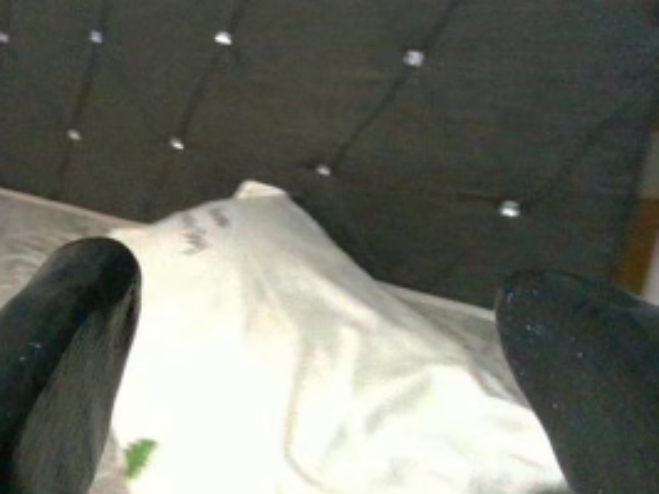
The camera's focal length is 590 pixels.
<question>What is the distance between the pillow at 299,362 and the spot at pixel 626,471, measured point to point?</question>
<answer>44.4 centimetres.</answer>
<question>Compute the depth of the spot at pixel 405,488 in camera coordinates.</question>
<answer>44.4 centimetres.</answer>
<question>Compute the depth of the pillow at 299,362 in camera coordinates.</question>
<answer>50.8 centimetres.</answer>
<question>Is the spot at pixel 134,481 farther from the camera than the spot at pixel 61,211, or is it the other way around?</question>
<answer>The spot at pixel 61,211.</answer>
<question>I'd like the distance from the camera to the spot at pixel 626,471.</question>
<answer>7.5 centimetres.</answer>
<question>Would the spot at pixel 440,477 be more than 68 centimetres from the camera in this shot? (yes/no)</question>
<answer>No.</answer>
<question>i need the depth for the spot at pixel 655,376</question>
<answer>7.0 centimetres.</answer>
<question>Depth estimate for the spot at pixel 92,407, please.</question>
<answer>8.0 centimetres.</answer>
